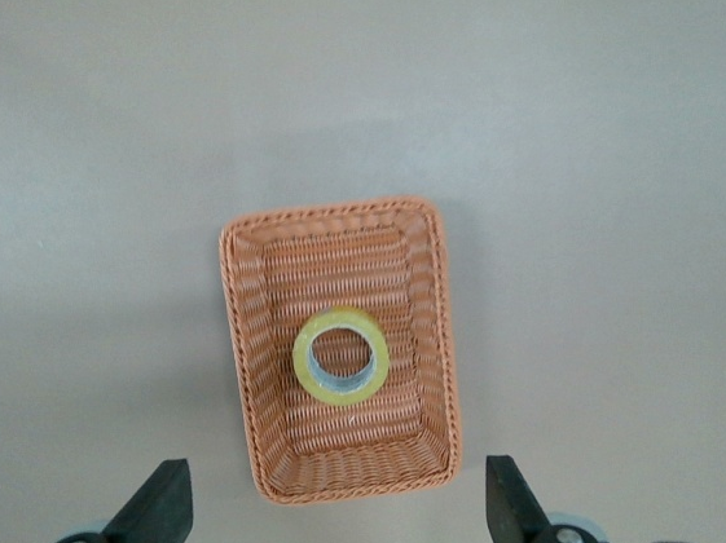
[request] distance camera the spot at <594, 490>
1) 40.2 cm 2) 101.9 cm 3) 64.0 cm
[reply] 3
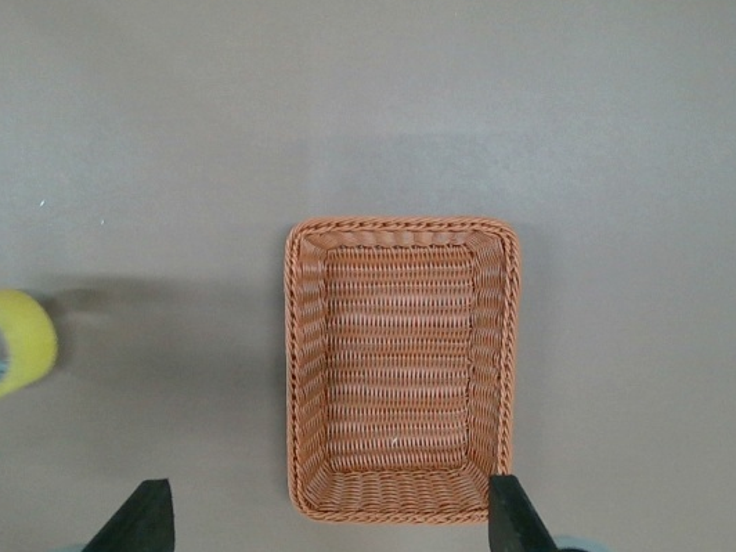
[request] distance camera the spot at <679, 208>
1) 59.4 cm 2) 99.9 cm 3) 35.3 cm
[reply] 1
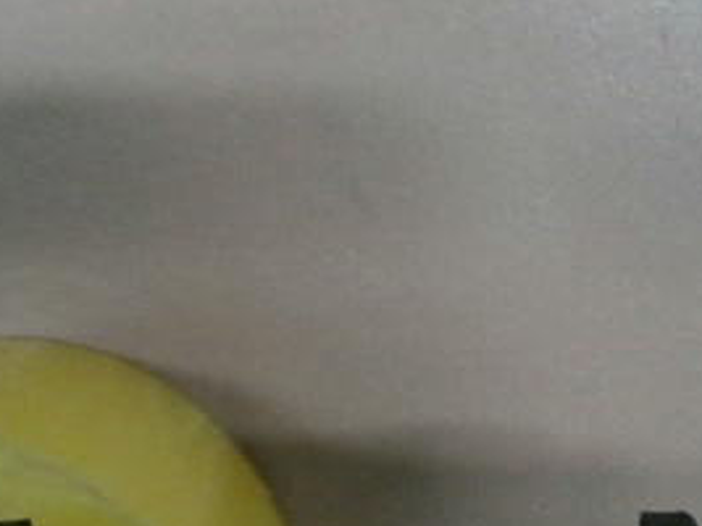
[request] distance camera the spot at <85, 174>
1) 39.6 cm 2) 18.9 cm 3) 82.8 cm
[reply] 2
